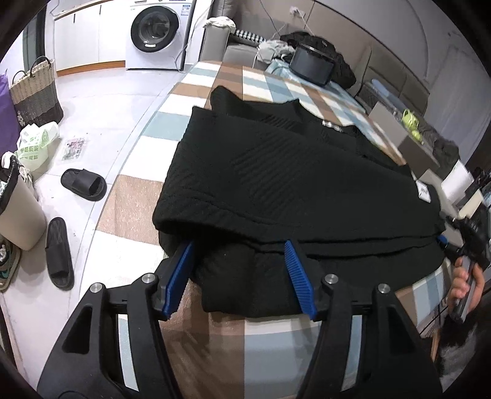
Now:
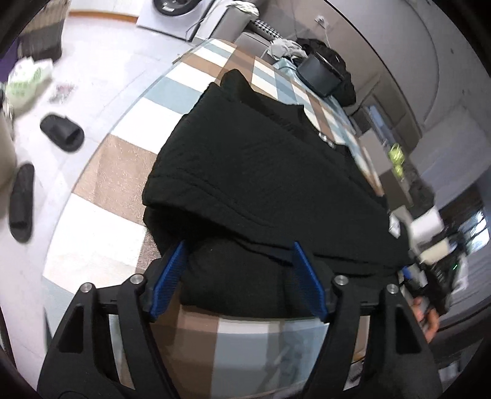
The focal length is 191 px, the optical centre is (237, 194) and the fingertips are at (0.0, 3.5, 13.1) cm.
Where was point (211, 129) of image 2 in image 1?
[200, 147]
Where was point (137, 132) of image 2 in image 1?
[142, 167]
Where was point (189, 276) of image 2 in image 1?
[206, 282]
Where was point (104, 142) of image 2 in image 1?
[116, 183]
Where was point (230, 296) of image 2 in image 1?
[247, 297]
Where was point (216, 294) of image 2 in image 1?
[233, 297]
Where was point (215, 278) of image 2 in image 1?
[230, 282]
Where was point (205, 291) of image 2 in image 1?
[222, 295]
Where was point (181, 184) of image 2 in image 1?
[182, 200]
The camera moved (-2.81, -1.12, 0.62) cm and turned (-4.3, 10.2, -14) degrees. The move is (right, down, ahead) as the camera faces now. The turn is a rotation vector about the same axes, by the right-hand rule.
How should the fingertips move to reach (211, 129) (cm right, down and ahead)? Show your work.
Match in image 1: (200, 147)
Lens distortion: small
Without the rotation = (200, 147) rotated by (4.3, -10.2, 14) degrees = (178, 116)
Shift in x = 178 - 211 = -33 px
Pixels from centre = 178 - 237 = -59 px
Depth = (focal length * move right - pixels from centre * move ahead) / shift = (191 * (-2.81) - (-59) * 0.62) / (-33) = (-536.71 - (-36.58)) / (-33) = -500.13 / (-33) = 15.2 cm
Right of the camera ~ -2.1 cm
Down from the camera ~ -5.4 cm
From the fingertips = (right, down, depth) - fingertips = (-2.1, -5.4, 15.2) - (0.0, 3.5, 13.1) = (-2.1, -8.9, 2.1) cm
Between the fingers? no
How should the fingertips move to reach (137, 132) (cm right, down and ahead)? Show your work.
Match in image 1: (142, 167)
Lens distortion: too large to triangulate
Depth ~ 17.1 cm
Right of the camera ~ -10.4 cm
Down from the camera ~ -6.4 cm
From the fingertips = (right, down, depth) - fingertips = (-10.4, -6.4, 17.1) - (0.0, 3.5, 13.1) = (-10.4, -9.9, 4.0) cm
Between the fingers? no
